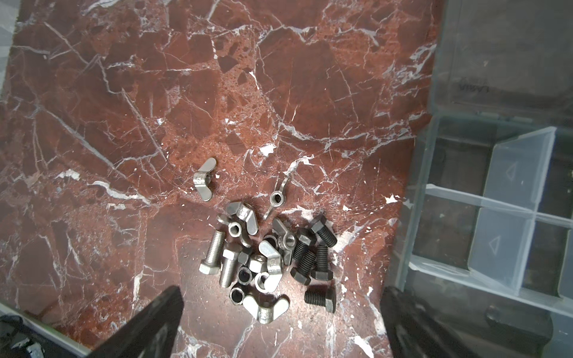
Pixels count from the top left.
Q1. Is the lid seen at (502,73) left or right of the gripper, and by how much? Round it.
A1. 23 cm to the right to line up with the lid seen at (502,73).

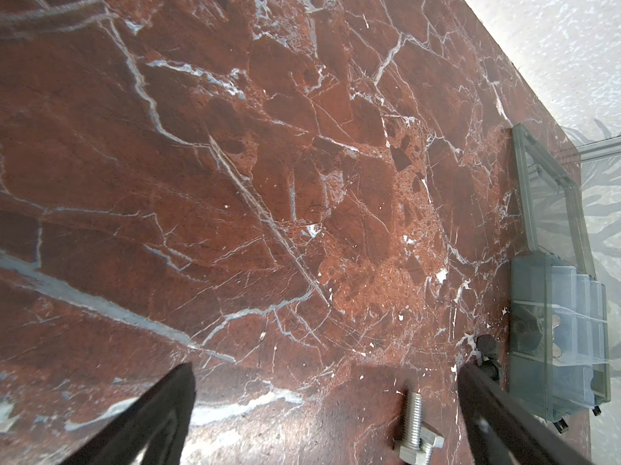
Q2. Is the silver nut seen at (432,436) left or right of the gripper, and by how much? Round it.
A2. 9 cm to the right to line up with the silver nut seen at (432,436).

